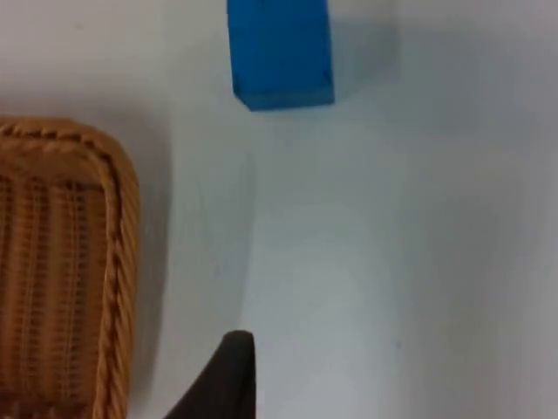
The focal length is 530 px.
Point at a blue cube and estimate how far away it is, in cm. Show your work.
Location: (281, 52)
Opposite edges: (230, 56), (330, 50)
Apparent size = sqrt((330 - 230)^2 + (56 - 50)^2) = 100 px
Physical size: about 5.0 cm
Distance from the camera = focal length * physical size / apparent size = 530 * 5.0 / 100 = 26.5 cm
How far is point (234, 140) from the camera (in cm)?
31.6
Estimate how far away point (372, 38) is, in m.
0.305
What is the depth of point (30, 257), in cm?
31.8
